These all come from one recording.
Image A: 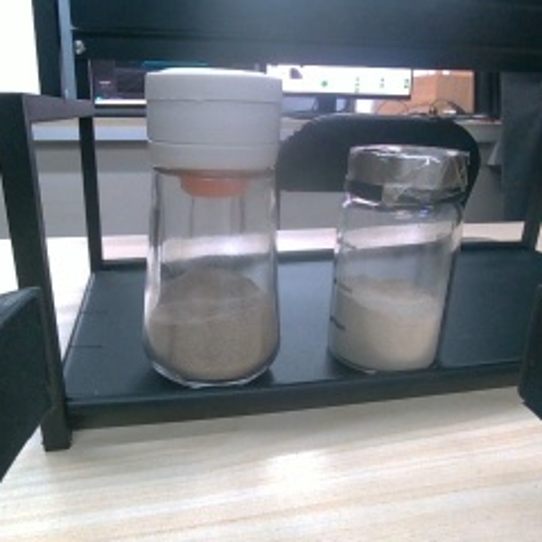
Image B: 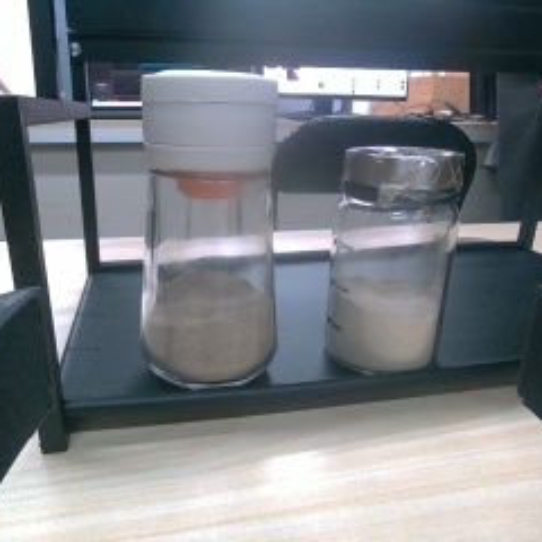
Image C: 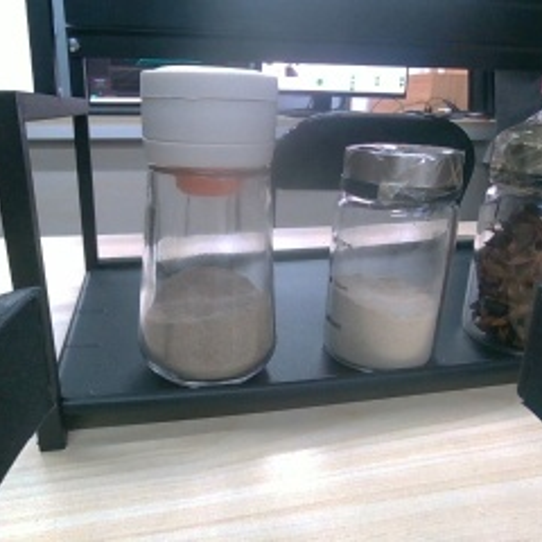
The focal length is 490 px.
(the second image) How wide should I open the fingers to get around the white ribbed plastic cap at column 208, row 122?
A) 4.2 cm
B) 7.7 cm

A

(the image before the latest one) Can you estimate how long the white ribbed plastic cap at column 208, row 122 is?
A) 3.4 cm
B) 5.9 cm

B

